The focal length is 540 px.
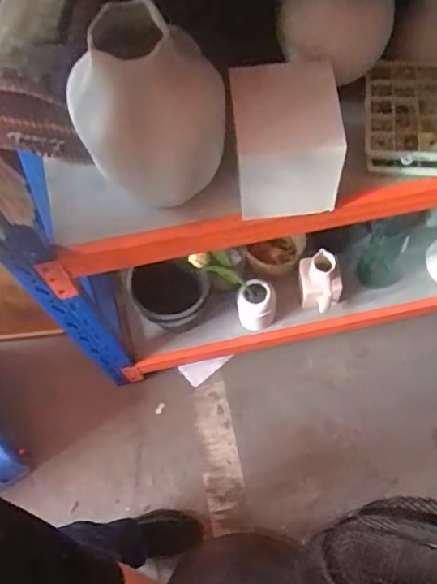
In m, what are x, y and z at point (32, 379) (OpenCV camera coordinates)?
(-0.467, 0.241, 1.421)

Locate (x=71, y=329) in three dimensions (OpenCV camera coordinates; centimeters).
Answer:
(-26.9, 8.5, 105.6)

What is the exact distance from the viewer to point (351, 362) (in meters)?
1.390

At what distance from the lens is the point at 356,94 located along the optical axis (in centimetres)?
88.5

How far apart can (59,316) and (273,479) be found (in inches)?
26.08

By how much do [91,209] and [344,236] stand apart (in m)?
0.658

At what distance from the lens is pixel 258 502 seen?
4.197ft

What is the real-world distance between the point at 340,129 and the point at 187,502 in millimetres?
933

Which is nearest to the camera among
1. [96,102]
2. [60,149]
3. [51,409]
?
[96,102]

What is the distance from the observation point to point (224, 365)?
1.407 m

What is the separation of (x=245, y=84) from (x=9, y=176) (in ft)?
1.096

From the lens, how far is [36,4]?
823mm

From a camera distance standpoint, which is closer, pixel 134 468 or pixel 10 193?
pixel 10 193

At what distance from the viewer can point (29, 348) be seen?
1.452m

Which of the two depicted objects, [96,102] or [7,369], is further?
[7,369]

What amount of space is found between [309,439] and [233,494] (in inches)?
9.55

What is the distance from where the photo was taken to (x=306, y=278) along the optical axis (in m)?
1.277

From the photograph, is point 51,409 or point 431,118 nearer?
point 431,118

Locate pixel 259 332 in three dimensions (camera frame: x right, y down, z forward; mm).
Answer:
(100, 110, 1297)

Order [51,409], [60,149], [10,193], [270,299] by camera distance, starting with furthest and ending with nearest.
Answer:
[51,409] > [270,299] > [60,149] > [10,193]

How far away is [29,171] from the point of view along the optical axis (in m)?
0.947

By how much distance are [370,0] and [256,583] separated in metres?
1.104

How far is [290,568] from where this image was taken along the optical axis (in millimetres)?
1146
